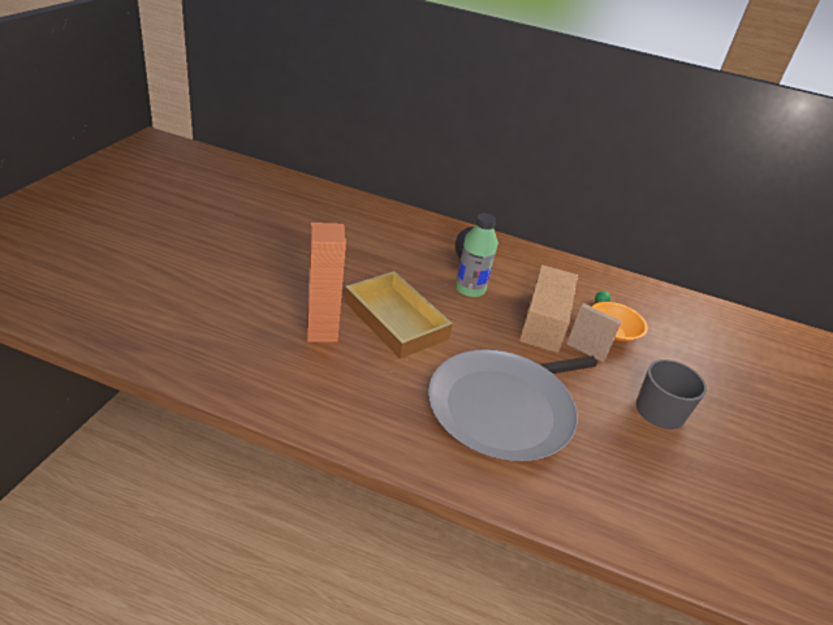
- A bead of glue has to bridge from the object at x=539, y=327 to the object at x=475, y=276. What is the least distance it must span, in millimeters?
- Around 78 mm
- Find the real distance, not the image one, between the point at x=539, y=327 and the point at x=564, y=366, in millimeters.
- Around 70 mm
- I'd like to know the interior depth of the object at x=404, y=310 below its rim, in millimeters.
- Around 26 mm
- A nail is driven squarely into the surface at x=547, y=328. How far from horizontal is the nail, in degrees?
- Around 0°
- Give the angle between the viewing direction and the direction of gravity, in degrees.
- Around 52°
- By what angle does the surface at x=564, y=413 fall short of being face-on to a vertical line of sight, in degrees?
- Around 27°
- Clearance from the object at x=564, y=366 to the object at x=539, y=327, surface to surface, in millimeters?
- Around 27 mm
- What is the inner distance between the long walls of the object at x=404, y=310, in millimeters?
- Around 85 mm
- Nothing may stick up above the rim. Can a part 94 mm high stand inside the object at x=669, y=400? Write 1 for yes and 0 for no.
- 0
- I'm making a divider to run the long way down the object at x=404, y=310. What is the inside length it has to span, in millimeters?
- Around 142 mm
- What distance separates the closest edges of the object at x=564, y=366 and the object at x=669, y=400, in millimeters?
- Around 75 mm
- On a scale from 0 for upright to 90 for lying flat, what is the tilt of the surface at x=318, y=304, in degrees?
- Around 0°
